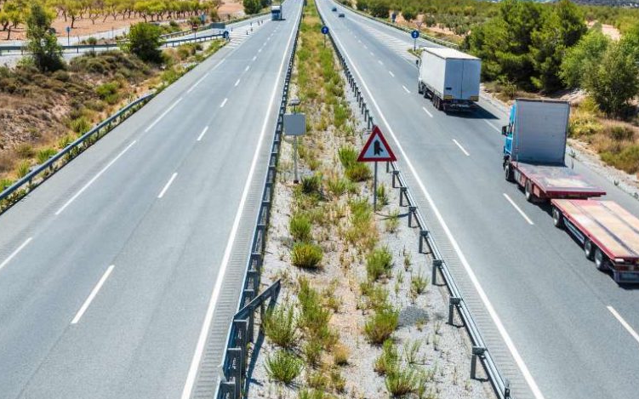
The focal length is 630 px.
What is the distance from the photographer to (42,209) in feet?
60.1

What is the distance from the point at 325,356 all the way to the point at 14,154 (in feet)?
64.2

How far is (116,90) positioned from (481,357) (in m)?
35.4

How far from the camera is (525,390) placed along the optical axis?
9.49m

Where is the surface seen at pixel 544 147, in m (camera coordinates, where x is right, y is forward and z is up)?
(7.28, 19.97, 1.68)

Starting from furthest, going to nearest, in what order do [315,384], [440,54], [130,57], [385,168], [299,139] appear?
[130,57] > [440,54] > [299,139] > [385,168] > [315,384]

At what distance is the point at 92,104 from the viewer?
117 ft

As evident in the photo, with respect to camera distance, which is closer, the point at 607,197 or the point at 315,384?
the point at 315,384

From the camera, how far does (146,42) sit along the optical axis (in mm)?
50947

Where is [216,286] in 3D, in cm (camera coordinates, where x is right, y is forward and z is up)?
(-213, 1313, -180)

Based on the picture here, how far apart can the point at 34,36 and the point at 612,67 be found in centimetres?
3348

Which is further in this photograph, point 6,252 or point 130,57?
point 130,57

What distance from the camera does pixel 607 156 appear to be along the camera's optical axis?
23855 mm

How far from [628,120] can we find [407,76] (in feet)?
56.1

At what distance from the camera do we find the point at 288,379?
9859 millimetres

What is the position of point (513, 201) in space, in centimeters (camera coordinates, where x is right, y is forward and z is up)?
(589, 1873, -5)

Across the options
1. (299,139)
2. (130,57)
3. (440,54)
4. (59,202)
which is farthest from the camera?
(130,57)

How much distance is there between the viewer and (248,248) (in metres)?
15.1

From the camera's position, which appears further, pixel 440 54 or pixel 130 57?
pixel 130 57

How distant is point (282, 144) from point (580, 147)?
41.5ft

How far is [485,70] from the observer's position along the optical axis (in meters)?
42.6

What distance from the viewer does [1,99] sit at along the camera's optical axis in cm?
3161

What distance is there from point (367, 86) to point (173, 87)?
40.8 feet
